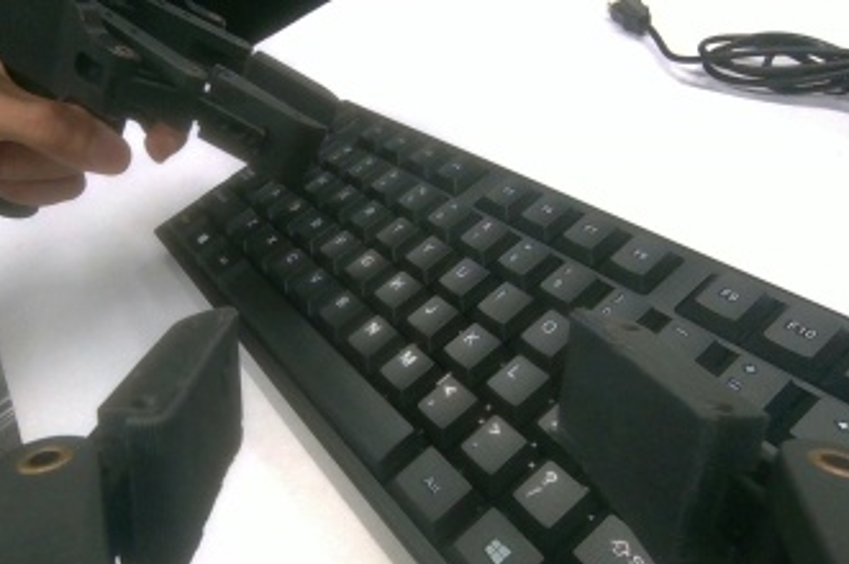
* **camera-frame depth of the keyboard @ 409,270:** 20.9 cm
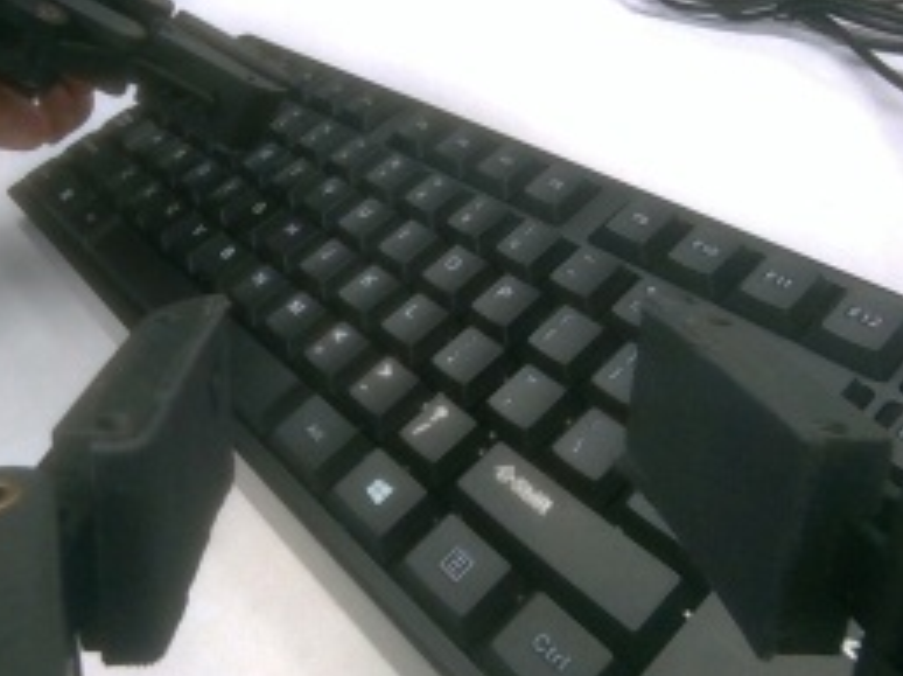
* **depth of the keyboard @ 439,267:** 20.6 cm
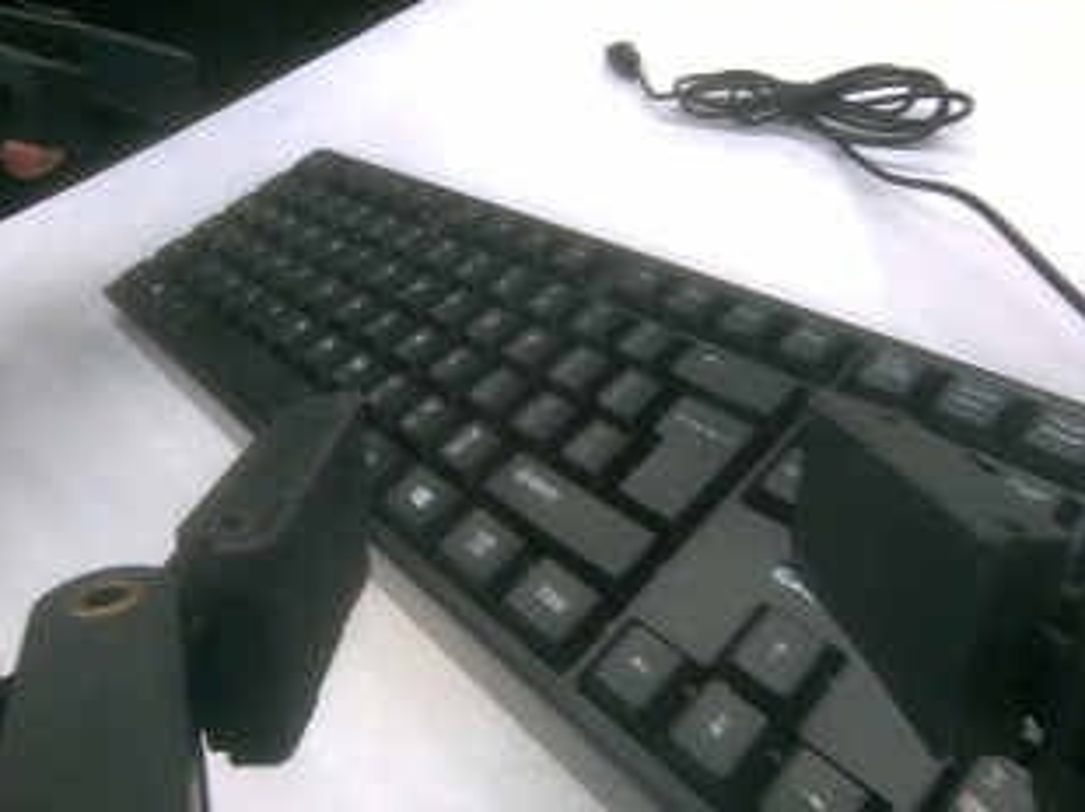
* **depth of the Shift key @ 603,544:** 17.3 cm
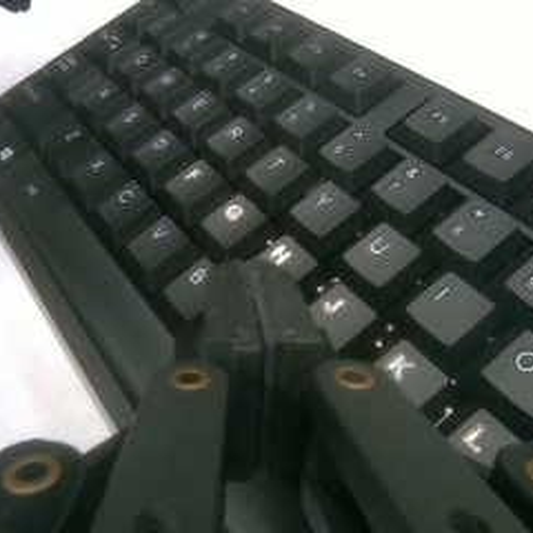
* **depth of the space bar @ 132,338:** 12.1 cm
